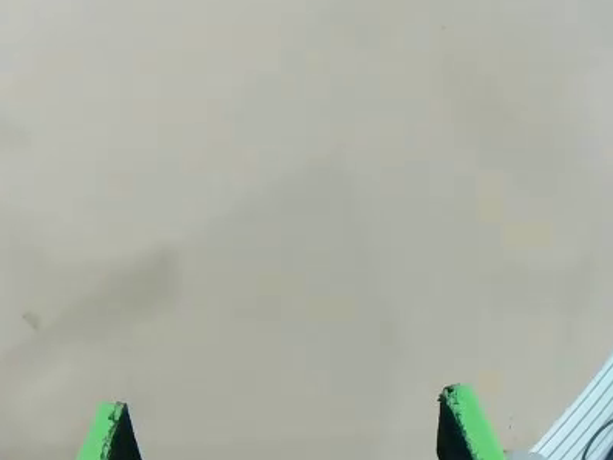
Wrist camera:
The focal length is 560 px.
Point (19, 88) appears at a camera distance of 0.301 m.
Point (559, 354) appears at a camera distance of 0.504 m.
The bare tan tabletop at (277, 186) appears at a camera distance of 0.371 m.
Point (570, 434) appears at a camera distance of 0.756 m.
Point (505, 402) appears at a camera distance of 0.484 m.
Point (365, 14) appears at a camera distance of 0.374 m.
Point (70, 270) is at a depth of 0.329 m.
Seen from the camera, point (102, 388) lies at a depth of 0.346 m.
